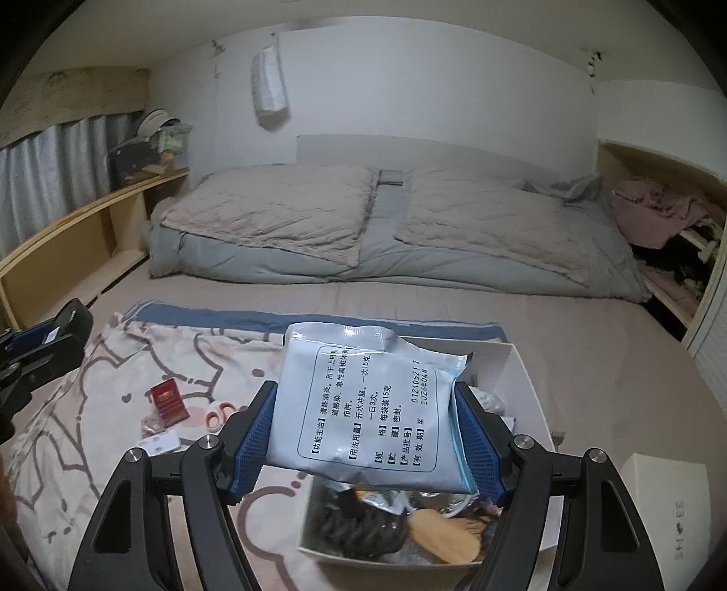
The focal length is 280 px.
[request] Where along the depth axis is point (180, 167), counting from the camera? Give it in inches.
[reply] Roughly 36.6 inches.
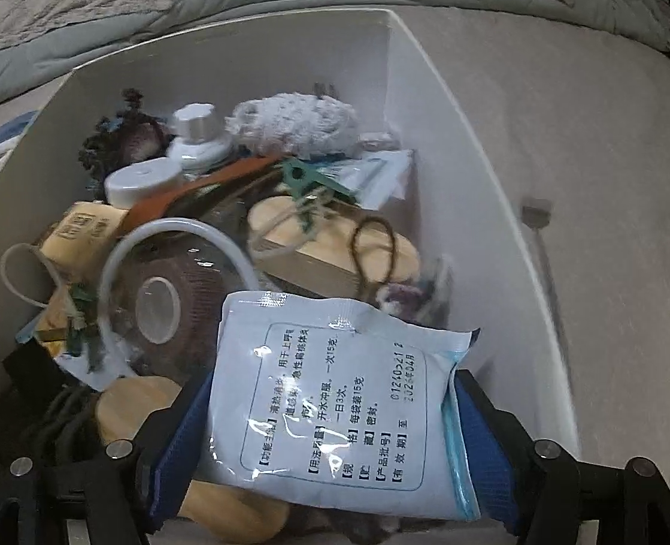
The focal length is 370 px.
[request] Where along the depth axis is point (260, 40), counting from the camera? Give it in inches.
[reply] Roughly 9.0 inches.
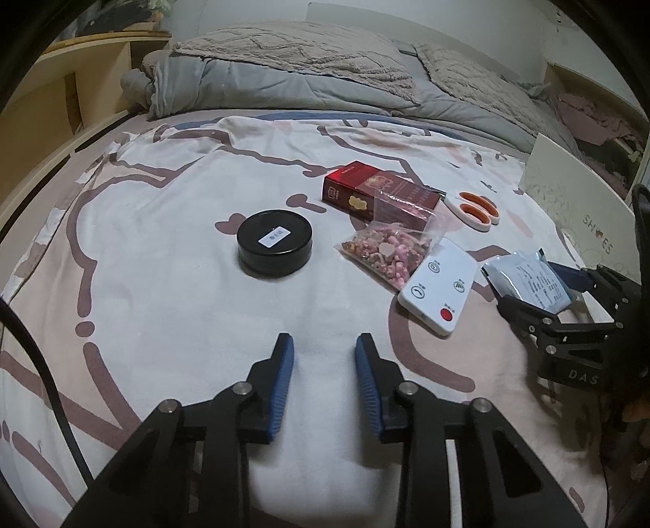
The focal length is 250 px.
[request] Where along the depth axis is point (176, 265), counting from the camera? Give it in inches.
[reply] Roughly 5.4 inches.
